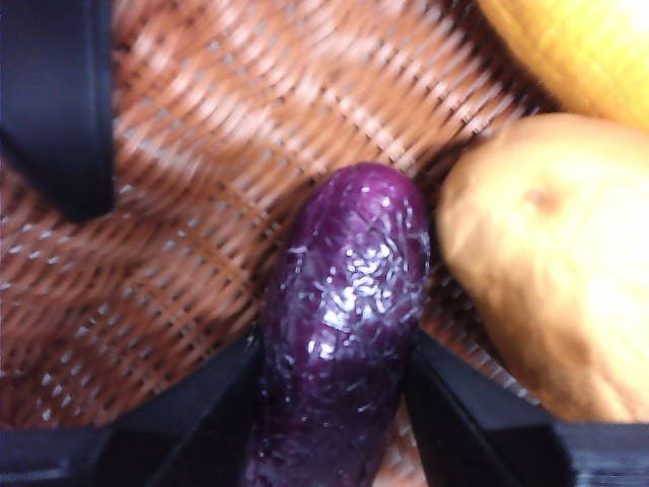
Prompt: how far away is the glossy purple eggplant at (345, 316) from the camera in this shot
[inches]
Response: Its depth is about 3.8in.

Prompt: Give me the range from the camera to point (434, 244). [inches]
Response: It's about 5.1in away.

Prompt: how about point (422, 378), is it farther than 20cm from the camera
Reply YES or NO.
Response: NO

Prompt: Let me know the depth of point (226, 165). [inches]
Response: Close to 5.0in.

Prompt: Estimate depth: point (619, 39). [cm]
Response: Around 9.7cm.

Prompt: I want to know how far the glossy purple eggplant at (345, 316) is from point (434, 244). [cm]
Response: Estimated: 4.5cm.

